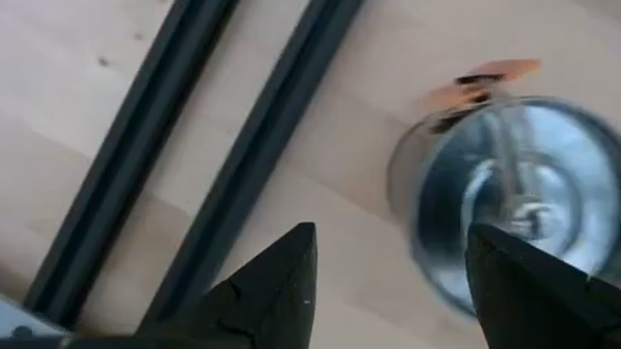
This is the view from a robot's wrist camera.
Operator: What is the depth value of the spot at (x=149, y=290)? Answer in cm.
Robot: 23.8 centimeters
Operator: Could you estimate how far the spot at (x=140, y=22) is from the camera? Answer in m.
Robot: 0.224 meters
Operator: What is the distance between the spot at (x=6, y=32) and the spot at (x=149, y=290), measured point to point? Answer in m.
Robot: 0.147 meters
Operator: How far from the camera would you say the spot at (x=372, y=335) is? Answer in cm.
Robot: 23.6 centimeters
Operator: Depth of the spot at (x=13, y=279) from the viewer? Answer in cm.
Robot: 24.1 centimeters
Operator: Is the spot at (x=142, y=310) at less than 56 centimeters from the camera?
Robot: yep
